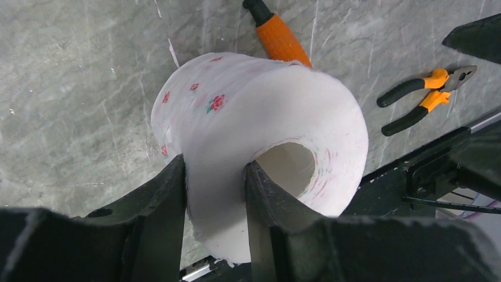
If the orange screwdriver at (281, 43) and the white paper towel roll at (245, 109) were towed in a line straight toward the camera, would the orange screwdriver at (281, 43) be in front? no
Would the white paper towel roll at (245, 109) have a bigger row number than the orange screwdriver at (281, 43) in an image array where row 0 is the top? yes
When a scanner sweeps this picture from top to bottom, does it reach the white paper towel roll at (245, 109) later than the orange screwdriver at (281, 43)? yes
